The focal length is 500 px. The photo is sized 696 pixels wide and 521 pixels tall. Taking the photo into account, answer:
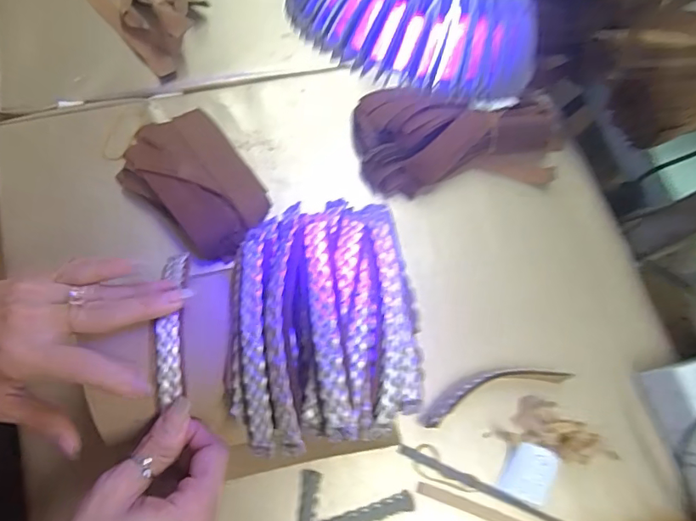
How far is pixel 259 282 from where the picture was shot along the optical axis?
0.281 metres

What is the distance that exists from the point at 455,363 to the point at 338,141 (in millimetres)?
223

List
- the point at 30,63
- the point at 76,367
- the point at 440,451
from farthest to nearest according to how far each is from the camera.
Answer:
1. the point at 30,63
2. the point at 440,451
3. the point at 76,367

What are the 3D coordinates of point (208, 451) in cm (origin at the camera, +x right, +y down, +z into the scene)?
(-7.9, 10.8, 26.9)

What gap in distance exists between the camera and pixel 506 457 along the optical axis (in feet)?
1.319

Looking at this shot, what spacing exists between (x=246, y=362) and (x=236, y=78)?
1.072 feet

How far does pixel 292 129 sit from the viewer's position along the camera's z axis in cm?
47.1

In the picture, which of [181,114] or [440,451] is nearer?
[440,451]

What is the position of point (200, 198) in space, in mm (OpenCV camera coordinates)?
(-124, -51, 404)

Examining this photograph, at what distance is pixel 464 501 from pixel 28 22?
1.919 ft

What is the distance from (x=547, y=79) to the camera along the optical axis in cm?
53.5

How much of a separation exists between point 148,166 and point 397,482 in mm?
321

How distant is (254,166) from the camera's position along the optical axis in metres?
0.447

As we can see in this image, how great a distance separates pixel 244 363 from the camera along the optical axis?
27.1 cm

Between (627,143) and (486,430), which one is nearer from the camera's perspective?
(486,430)

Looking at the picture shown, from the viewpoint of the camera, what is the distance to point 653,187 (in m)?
0.499

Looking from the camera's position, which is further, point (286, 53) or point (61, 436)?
point (286, 53)

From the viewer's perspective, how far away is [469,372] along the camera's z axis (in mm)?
427

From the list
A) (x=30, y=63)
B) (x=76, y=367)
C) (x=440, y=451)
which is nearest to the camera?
(x=76, y=367)

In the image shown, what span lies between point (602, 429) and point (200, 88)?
0.457 meters

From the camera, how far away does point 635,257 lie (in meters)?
0.497

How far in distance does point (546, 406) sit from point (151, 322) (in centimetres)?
30.7

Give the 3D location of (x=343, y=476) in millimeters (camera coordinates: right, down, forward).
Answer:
(-4, 162, 370)
